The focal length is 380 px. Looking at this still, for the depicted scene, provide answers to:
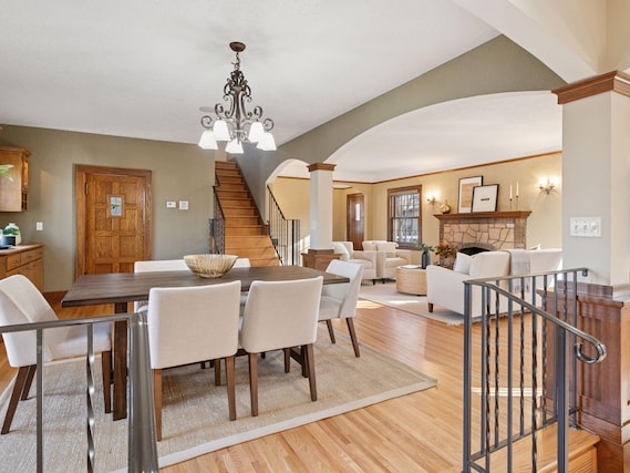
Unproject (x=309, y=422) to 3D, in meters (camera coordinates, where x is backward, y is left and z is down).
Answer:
(-2.25, 0.03, 1.12)

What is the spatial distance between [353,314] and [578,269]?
5.53 feet

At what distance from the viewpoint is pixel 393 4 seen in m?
2.36

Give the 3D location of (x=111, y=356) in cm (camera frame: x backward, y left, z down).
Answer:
(-244, 133, 78)

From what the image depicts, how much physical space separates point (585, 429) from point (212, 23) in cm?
346

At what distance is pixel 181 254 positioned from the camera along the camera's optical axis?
6.29 metres

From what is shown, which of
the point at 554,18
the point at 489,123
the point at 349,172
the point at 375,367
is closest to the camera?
the point at 554,18

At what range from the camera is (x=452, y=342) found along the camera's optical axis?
3.75 metres

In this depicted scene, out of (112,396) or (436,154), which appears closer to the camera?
(112,396)

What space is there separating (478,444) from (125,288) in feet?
7.53

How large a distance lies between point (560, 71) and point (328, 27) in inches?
58.8

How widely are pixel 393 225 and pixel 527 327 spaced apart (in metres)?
5.67

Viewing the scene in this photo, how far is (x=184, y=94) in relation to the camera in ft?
12.9

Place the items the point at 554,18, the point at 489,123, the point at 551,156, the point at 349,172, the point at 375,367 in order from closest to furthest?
1. the point at 554,18
2. the point at 375,367
3. the point at 489,123
4. the point at 551,156
5. the point at 349,172

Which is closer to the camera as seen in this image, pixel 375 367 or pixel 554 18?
pixel 554 18

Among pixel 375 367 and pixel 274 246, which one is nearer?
pixel 375 367

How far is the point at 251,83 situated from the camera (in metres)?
3.61

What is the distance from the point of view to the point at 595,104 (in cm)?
221

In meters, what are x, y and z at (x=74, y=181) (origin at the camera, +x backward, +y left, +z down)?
(-5.52, 3.56, -0.82)

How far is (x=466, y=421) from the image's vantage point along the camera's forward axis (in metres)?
1.72

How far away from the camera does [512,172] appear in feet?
22.8

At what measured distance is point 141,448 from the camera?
798 millimetres

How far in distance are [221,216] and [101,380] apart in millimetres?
3817
